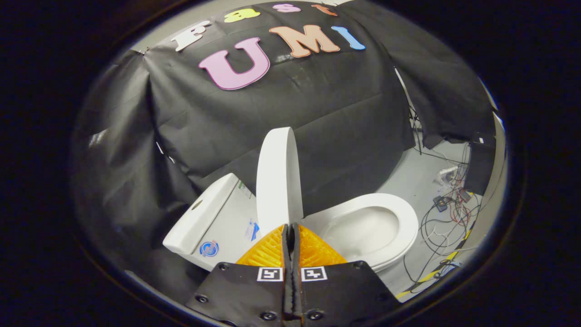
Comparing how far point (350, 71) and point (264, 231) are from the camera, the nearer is point (264, 231).
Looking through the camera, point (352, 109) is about 651 millimeters away.
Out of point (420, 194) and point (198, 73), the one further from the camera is point (420, 194).
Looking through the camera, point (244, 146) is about 616 millimeters away.
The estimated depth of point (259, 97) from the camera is 569 millimeters.
